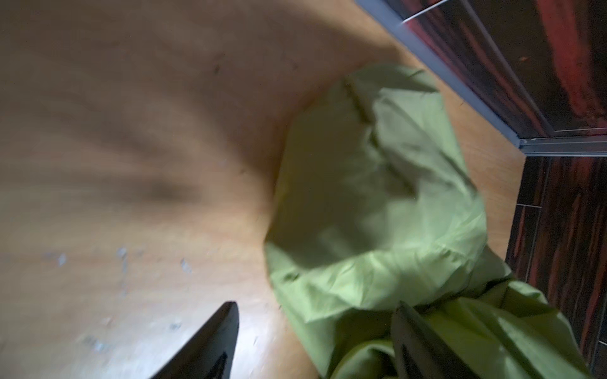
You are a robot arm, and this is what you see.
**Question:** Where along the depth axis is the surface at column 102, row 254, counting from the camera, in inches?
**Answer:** 4.2 in

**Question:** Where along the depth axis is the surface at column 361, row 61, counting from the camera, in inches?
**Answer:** 7.3 in

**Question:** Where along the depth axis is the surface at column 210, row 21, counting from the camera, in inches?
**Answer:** 4.8 in

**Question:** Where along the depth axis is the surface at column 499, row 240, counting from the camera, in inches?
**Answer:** 17.9 in

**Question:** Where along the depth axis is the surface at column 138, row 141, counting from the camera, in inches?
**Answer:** 4.3 in

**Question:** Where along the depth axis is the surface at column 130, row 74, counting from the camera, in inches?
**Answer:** 4.2 in

